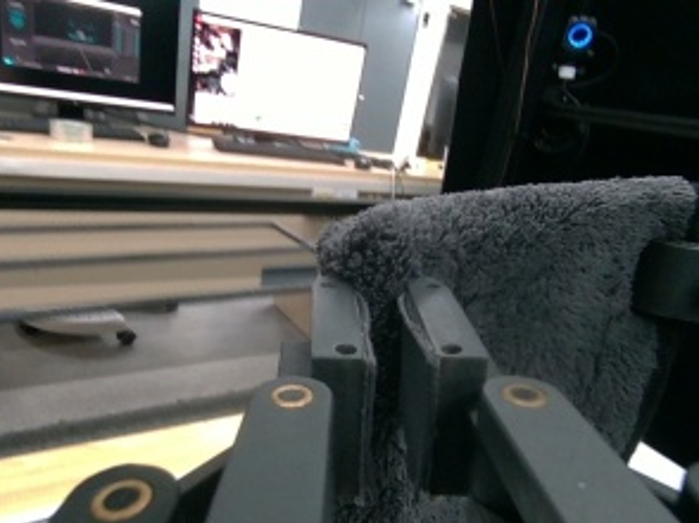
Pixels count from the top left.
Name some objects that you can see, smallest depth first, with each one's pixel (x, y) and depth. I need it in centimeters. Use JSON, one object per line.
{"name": "black keyboard", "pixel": [227, 143], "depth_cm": 165.2}
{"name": "computer monitor", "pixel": [246, 77], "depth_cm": 172.9}

